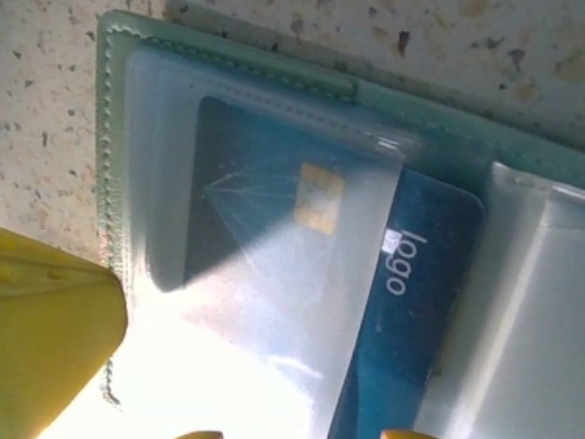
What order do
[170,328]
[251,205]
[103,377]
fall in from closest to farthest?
[251,205] → [170,328] → [103,377]

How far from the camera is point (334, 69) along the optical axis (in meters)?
0.105

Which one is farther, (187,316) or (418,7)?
(187,316)

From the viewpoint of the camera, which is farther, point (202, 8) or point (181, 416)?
point (181, 416)

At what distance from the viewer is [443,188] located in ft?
0.295

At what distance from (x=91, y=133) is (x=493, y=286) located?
0.102 metres

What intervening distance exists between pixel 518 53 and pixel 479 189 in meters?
0.020

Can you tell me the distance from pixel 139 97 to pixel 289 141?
36mm

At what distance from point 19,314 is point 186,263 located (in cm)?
3.4

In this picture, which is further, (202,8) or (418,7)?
(202,8)

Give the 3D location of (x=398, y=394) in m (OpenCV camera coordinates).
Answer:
(0.018, 0.030, 0.105)

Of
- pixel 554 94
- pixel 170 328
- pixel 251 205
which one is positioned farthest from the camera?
pixel 170 328

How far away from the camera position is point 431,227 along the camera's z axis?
0.304 feet

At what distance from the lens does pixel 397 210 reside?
95 millimetres

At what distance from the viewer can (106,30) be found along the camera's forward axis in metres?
0.133

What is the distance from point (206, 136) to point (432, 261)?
0.047 metres

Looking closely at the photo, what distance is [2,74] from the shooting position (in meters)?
0.162

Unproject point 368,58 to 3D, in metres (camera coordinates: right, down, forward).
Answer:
(0.012, -0.026, 0.100)

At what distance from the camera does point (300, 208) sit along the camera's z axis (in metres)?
0.105

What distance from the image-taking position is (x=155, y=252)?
13.1cm

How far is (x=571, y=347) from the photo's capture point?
0.086m

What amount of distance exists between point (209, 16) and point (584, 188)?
74 millimetres

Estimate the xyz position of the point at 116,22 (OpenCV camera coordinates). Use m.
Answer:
(-0.038, -0.042, 0.131)
